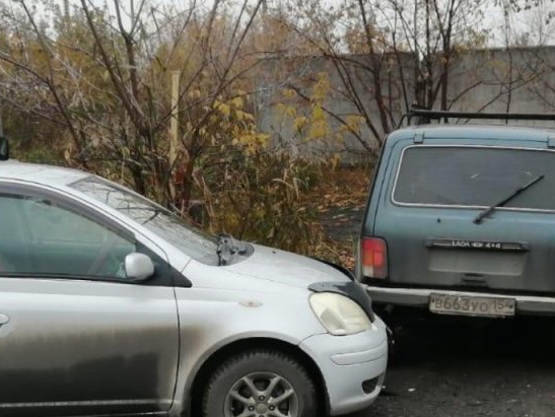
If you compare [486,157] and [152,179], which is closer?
[486,157]

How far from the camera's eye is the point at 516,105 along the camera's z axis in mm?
20710

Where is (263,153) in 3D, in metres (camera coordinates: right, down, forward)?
(-0.14, -0.53, 9.91)

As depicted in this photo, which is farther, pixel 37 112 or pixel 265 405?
pixel 37 112

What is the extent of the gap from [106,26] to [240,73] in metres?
1.23

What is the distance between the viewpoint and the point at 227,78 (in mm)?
8828

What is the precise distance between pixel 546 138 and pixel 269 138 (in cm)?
380

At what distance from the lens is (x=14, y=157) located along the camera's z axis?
18.7m

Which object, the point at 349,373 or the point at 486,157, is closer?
the point at 349,373

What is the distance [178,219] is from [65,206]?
1.07 meters

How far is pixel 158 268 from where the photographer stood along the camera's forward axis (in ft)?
17.0

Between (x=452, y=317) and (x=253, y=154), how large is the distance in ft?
10.6

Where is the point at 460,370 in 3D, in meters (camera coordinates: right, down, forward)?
(1.26, 1.13, 7.14)

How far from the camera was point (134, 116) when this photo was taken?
8471 millimetres

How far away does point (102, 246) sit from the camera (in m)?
5.22

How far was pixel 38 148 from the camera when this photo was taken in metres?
16.1

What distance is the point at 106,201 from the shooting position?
5.48m

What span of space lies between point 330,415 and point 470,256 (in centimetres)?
199

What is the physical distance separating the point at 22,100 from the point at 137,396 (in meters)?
4.11

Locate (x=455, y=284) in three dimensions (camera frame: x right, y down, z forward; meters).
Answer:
(1.18, 0.51, 6.88)

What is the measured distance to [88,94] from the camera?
8644 millimetres

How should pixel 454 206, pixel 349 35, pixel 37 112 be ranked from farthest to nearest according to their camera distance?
1. pixel 349 35
2. pixel 37 112
3. pixel 454 206

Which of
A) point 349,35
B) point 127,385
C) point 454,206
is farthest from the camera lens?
point 349,35
